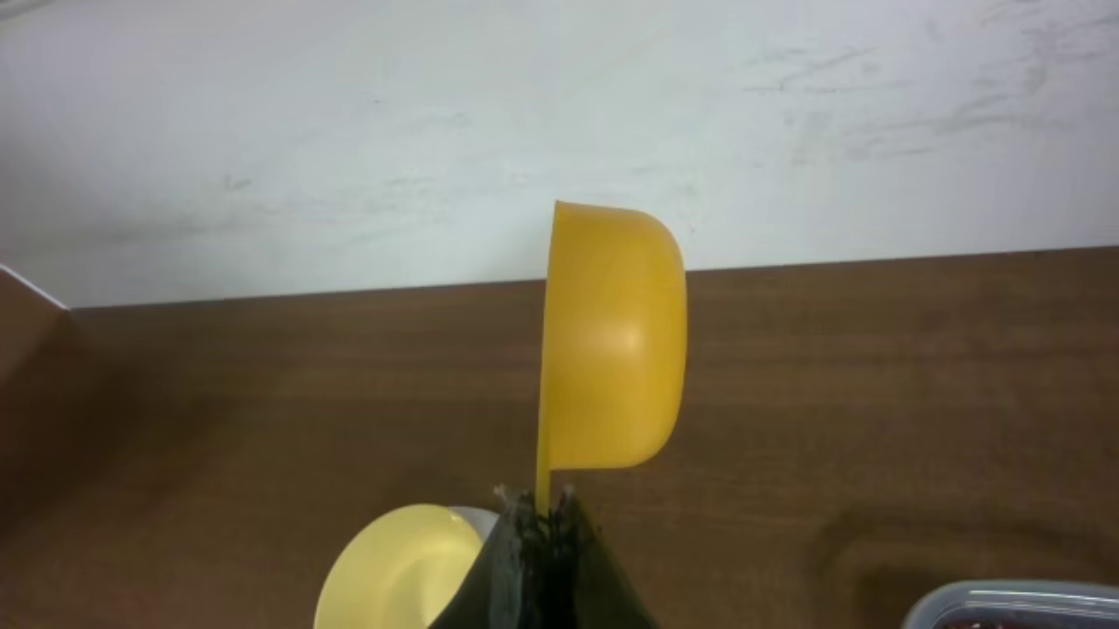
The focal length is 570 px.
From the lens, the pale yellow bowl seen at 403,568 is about 0.40 m away.
